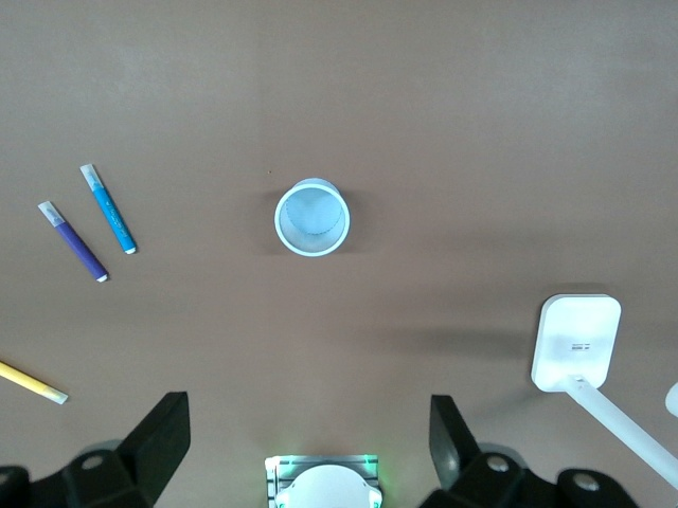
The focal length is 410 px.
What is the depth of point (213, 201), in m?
0.576
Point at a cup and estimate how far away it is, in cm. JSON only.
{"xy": [311, 212], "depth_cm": 55.7}
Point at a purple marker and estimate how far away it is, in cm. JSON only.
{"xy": [57, 221], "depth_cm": 57.4}
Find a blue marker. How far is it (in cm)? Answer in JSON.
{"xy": [107, 205], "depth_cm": 56.8}
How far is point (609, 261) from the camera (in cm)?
61.9
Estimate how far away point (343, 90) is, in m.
0.539
